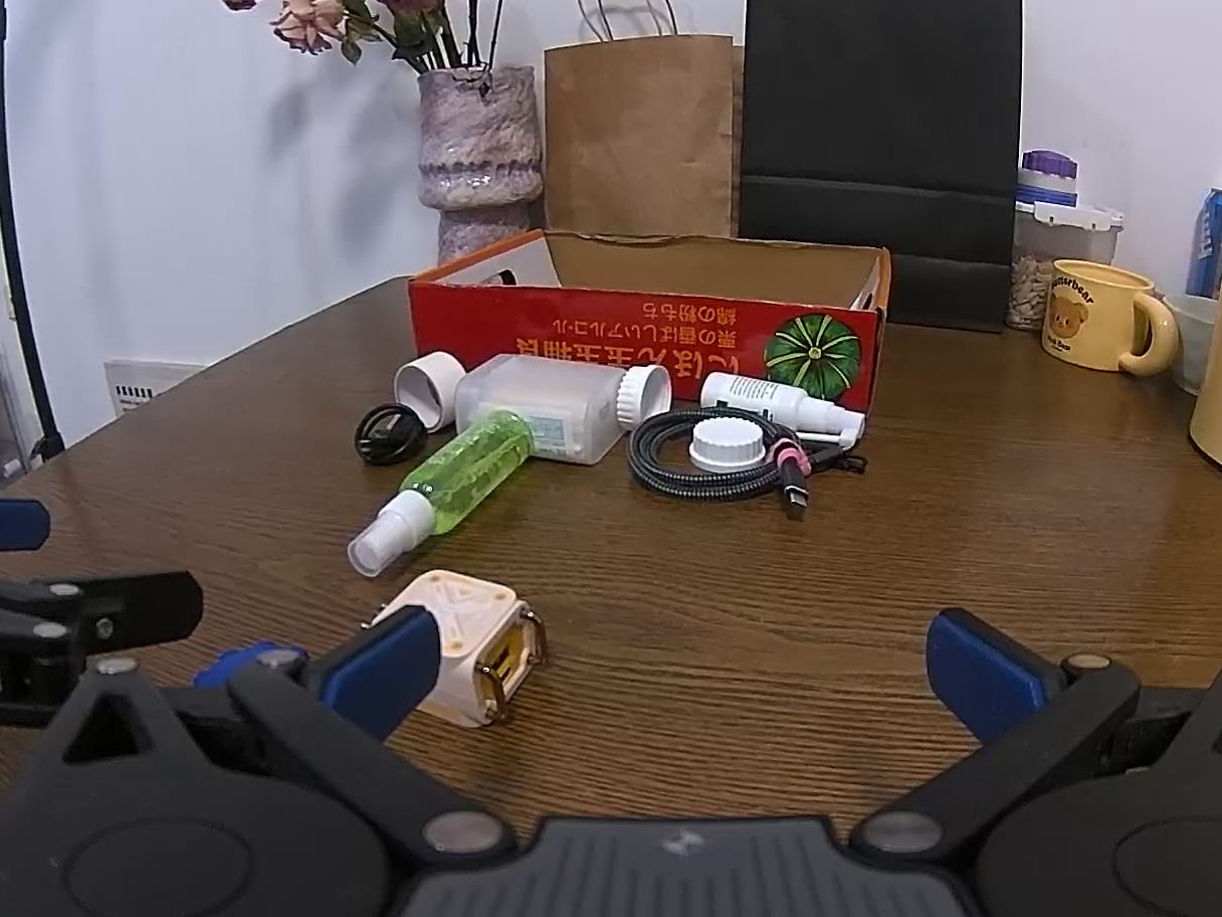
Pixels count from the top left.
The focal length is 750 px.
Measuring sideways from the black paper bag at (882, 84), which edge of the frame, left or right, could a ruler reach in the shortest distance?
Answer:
right
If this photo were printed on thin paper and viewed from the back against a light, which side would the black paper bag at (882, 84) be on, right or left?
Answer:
left
